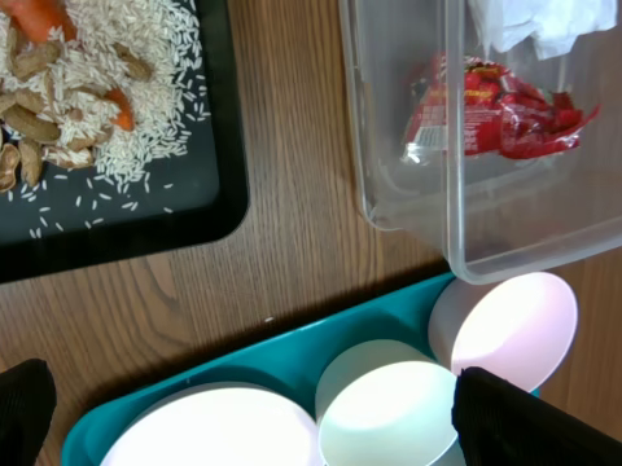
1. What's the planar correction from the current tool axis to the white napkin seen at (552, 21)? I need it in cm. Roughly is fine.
right by 18 cm / up by 8 cm
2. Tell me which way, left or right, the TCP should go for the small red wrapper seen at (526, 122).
right
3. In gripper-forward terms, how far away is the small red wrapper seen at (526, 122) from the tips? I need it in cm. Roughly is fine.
23 cm
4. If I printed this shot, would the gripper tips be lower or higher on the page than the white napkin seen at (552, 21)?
lower
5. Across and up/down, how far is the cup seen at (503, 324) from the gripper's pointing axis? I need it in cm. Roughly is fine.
right by 22 cm / down by 17 cm
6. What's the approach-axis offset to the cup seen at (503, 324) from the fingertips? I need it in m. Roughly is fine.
0.23 m
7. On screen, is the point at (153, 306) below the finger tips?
no
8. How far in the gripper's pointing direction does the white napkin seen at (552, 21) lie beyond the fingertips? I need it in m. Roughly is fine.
0.22 m
